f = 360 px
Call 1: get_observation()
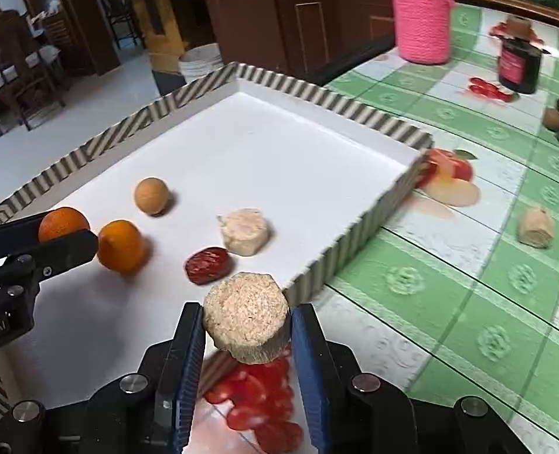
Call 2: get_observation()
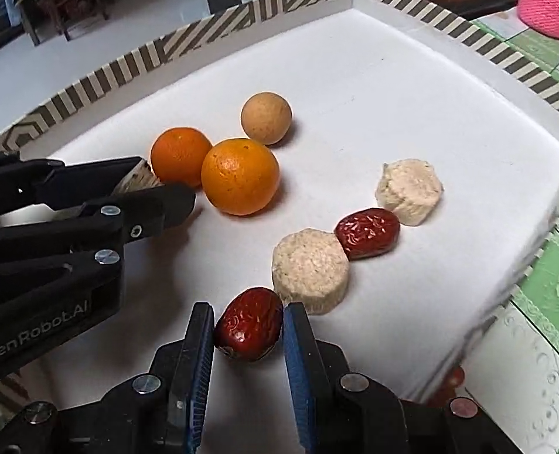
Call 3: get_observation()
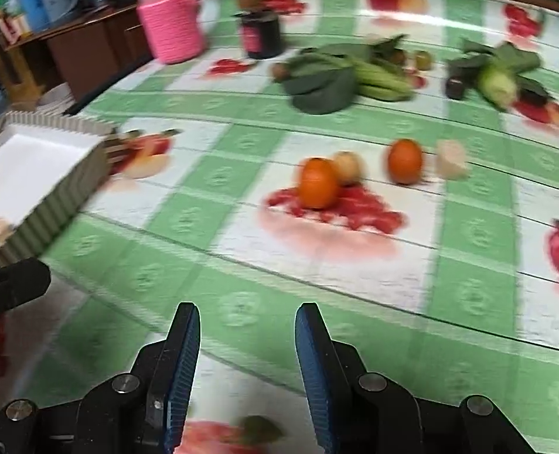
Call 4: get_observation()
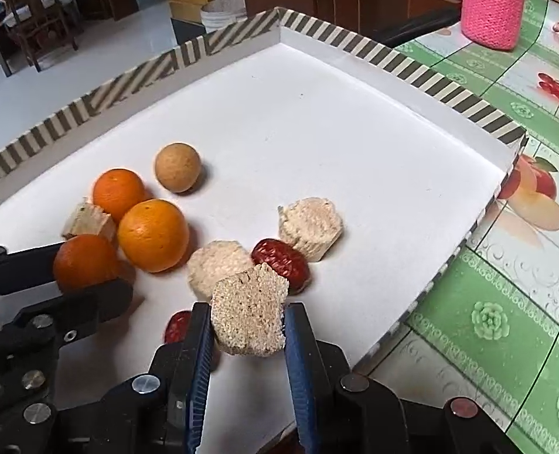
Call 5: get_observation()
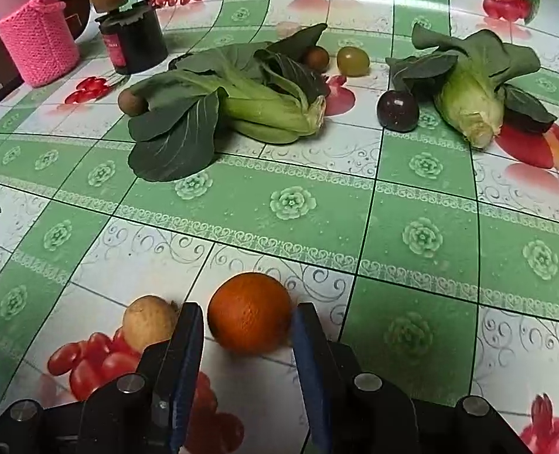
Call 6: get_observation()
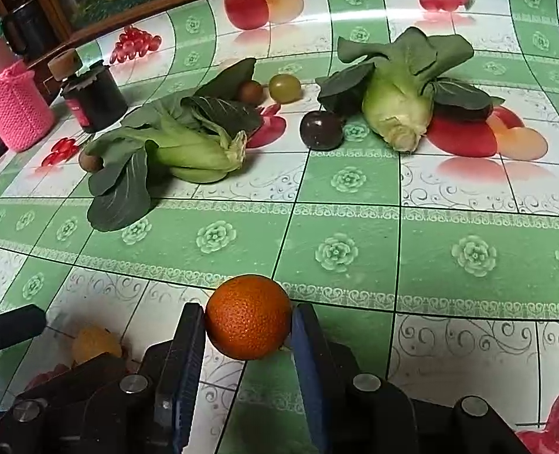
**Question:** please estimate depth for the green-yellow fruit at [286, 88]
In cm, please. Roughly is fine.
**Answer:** 27cm

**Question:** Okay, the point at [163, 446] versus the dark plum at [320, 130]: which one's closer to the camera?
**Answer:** the point at [163, 446]

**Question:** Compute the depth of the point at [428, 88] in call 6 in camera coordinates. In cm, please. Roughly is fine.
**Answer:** 21cm

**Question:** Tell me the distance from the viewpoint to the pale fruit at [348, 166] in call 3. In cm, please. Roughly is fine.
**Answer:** 24cm

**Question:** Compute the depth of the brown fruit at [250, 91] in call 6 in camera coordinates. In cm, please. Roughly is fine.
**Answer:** 27cm

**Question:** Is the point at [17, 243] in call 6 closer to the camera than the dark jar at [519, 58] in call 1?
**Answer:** yes

